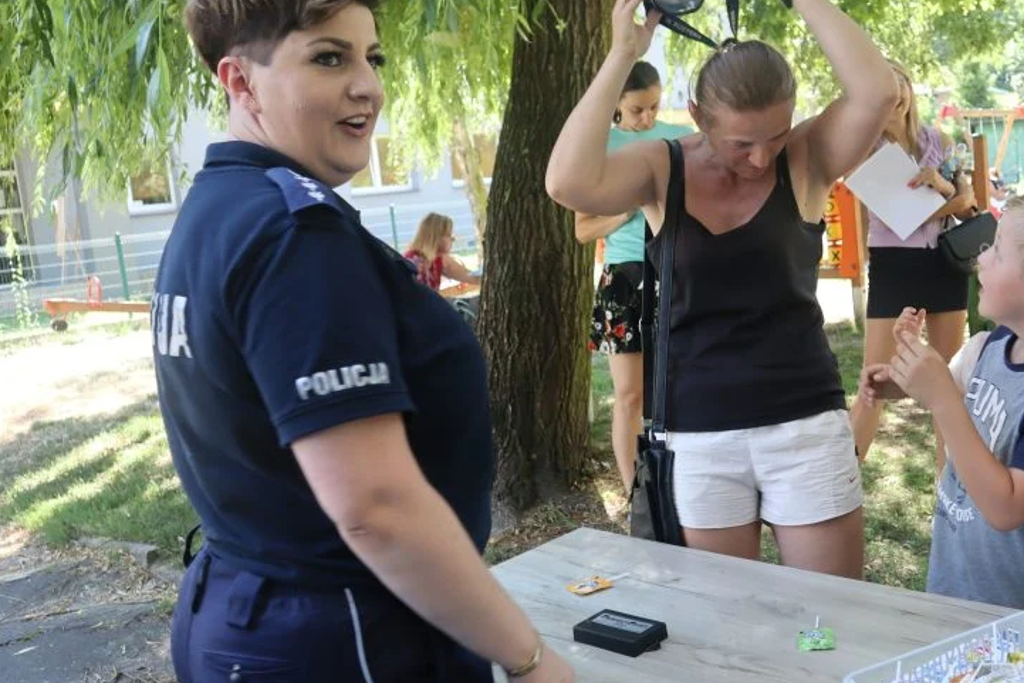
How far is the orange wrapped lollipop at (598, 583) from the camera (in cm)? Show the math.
Edge pixels: (568, 592), (629, 573)
True size: about 12.5 cm
Size in pixels = sqrt((629 - 568)^2 + (592 - 573)^2) = 64 px
Focal length: about 1130 px
Depth = focal length * true size / size in pixels = 1130 * 12.5 / 64 = 220.7 cm
